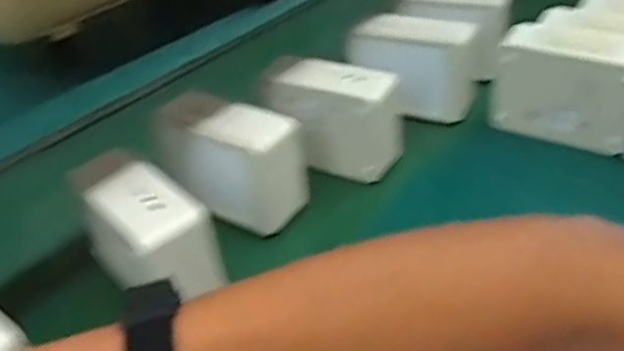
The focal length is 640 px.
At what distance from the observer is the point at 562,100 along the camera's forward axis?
62.3 centimetres

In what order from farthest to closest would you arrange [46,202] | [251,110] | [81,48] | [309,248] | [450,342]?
[81,48], [46,202], [309,248], [251,110], [450,342]

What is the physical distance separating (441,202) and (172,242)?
319mm

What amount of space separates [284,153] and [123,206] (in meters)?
0.144

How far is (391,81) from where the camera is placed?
0.614 metres

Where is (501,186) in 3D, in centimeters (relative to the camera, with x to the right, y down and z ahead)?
(20.1, 1.1, 67.9)

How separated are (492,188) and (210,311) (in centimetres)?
48.5

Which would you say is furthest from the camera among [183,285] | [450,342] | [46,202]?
[46,202]

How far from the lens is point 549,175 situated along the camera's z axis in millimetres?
665

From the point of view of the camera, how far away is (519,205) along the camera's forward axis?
67.2 cm

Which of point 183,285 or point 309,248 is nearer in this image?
point 183,285

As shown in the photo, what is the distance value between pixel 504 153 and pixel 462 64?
0.135 metres

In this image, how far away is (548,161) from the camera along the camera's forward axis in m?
0.666

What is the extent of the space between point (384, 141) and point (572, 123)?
0.188 metres

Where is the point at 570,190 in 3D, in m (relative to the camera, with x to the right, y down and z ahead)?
(0.267, 0.015, 0.657)

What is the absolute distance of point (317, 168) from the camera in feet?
2.215

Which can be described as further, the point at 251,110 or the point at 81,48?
the point at 81,48

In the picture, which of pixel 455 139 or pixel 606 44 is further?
pixel 455 139

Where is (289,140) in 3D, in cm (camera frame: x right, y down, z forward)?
(-2.0, -3.1, 57.1)

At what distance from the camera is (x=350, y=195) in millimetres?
676

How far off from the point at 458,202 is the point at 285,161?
0.708 ft

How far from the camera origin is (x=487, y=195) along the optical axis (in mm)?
681

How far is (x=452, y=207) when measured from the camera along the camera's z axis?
0.683m
